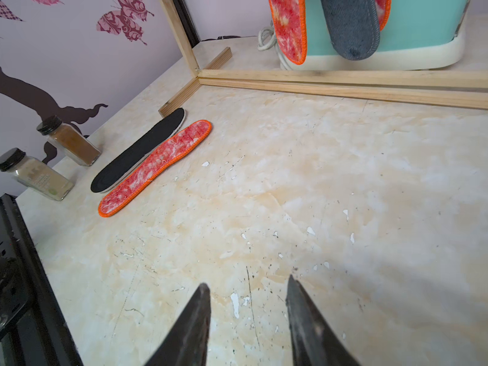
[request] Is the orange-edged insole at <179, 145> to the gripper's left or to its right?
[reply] Left.
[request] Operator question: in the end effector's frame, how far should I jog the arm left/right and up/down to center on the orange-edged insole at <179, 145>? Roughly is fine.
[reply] 13 cm left and 4 cm down.
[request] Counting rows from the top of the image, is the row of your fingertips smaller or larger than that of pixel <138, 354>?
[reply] Smaller.
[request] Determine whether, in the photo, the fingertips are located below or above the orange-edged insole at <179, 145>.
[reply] Below.
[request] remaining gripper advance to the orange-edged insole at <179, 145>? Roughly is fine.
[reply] Approximately 31 cm.
